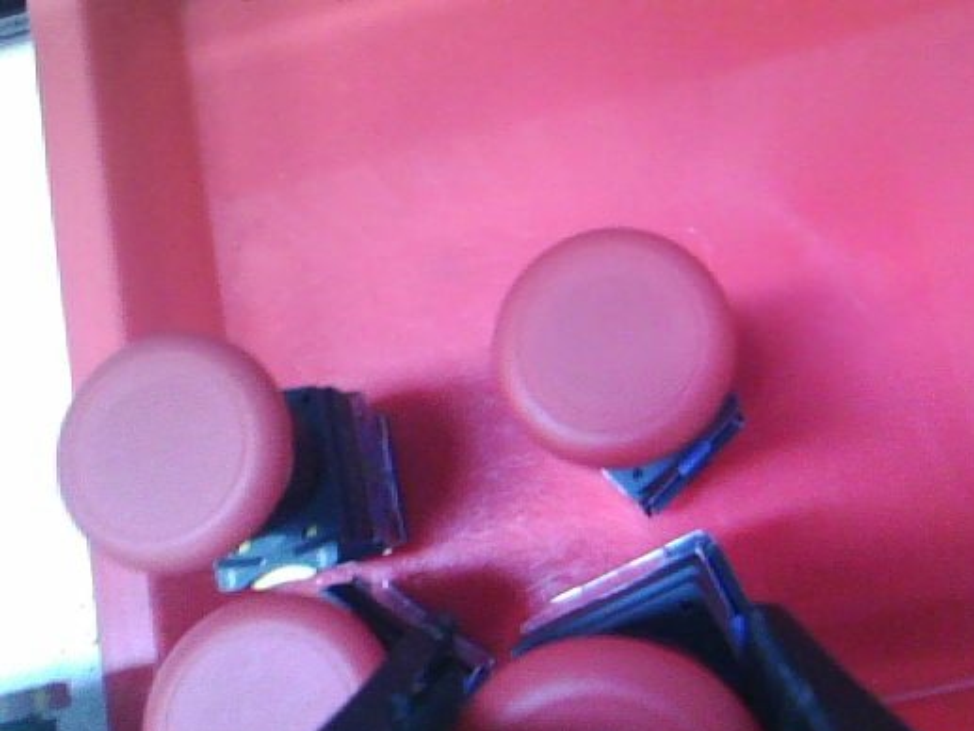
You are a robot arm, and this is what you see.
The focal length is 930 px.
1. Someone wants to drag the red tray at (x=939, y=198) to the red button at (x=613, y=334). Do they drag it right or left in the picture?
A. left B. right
A.
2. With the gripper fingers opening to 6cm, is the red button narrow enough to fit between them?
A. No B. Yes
B.
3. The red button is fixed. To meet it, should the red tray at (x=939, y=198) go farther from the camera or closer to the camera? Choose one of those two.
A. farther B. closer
B.
